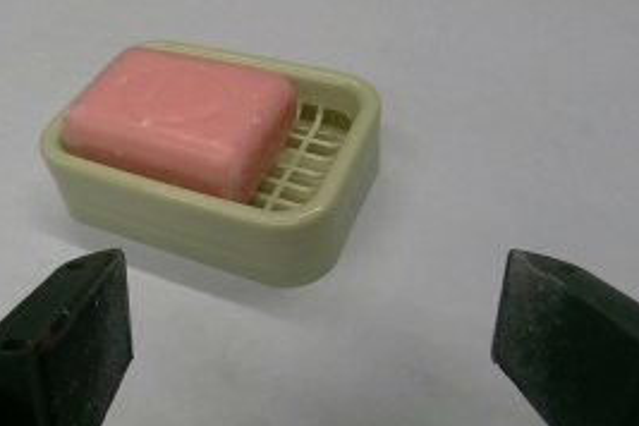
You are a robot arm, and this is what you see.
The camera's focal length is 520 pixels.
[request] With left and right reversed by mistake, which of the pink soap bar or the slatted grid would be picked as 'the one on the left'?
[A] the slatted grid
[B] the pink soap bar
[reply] A
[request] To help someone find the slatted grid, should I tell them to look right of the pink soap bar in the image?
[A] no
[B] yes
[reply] B
